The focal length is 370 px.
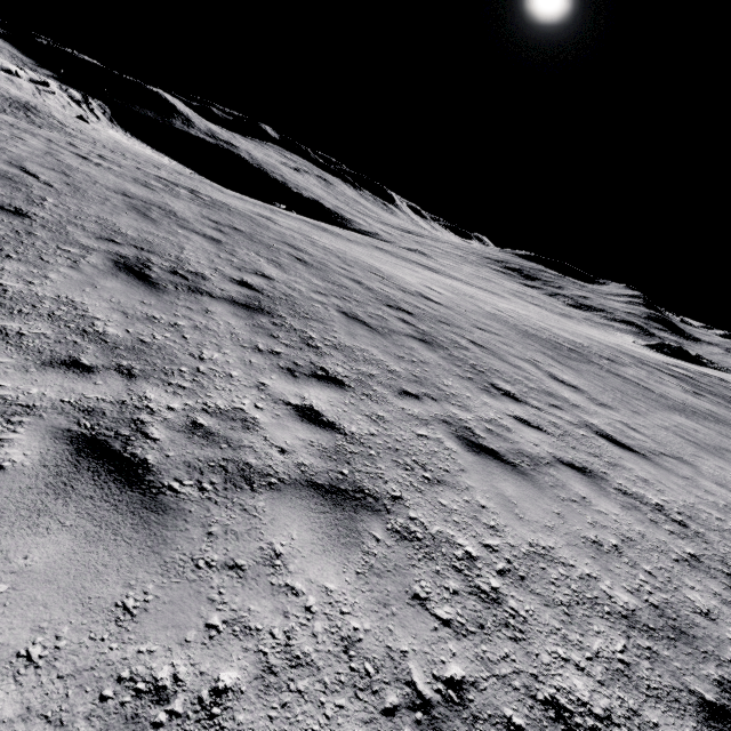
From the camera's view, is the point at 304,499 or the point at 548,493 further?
the point at 548,493

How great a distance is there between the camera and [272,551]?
97.5 inches

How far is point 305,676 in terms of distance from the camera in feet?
6.26

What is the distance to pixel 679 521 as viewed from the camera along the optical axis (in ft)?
16.7

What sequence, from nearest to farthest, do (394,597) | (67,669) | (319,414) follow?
(67,669) < (394,597) < (319,414)

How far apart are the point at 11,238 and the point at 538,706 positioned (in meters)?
7.63

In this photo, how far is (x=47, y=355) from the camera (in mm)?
3393

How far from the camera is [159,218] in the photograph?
29.0 feet

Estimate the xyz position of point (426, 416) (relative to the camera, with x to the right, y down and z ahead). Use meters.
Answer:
(0.87, 0.72, 5.20)

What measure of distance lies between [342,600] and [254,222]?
14.0 m

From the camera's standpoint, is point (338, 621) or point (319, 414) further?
point (319, 414)

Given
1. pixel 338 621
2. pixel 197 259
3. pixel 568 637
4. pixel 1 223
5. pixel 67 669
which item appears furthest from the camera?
pixel 197 259

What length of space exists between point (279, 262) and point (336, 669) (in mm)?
9206

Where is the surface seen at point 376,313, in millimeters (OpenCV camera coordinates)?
(268, -1284, 9031)

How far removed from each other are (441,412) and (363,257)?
44.6ft

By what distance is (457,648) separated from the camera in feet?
7.68

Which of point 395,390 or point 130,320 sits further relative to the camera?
point 395,390

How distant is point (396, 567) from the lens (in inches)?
107

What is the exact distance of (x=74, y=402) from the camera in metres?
3.01

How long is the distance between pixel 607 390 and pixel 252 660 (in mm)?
12516

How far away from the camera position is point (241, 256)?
8.84 meters

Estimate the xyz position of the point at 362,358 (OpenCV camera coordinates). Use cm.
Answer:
(-5, -13, 623)

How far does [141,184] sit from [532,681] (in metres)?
14.4
